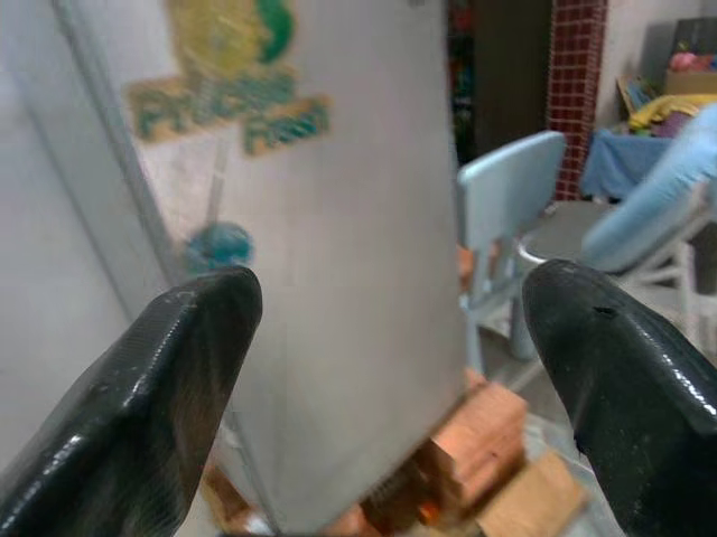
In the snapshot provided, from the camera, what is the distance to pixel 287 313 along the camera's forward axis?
555 millimetres

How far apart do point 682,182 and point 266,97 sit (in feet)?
2.173

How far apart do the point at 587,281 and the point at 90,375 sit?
85 mm

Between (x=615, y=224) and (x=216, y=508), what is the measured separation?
3.214 feet

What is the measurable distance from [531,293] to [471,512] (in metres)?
0.943

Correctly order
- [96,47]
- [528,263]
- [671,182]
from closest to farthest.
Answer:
[96,47] < [671,182] < [528,263]

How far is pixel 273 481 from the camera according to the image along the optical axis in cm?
61.8

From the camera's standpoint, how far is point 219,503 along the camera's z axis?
0.931 meters

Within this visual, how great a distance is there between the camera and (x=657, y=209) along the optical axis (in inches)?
29.54

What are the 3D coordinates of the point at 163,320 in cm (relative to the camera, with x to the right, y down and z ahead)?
(-3.1, 0.8, 7.1)

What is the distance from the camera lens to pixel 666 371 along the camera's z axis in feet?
0.206

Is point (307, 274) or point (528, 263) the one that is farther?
point (528, 263)

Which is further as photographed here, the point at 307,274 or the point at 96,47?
the point at 307,274

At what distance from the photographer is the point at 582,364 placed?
8.0 cm

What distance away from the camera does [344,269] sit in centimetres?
60.5

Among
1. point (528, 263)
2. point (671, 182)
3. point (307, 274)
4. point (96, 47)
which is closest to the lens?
point (96, 47)

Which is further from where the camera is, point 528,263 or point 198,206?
point 528,263

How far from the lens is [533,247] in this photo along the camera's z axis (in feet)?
3.313

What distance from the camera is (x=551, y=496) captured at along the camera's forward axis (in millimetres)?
890

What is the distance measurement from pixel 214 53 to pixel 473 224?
0.615 m

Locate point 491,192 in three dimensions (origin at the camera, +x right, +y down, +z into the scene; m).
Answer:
(0.257, -0.147, 0.912)

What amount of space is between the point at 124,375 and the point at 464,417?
0.919m

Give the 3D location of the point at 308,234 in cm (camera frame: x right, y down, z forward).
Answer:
(-6.5, -3.8, 54.9)
